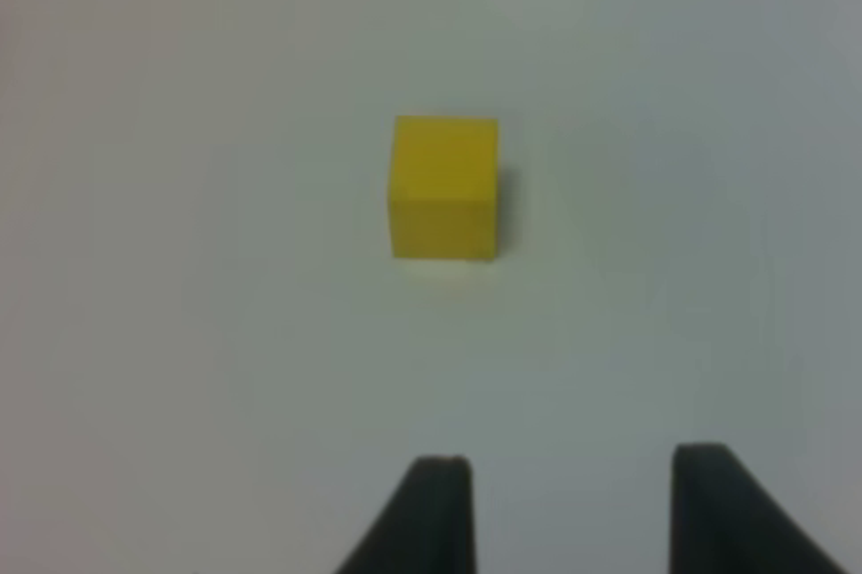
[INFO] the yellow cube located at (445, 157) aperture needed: 3.9 cm
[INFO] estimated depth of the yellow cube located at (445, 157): 40.1 cm
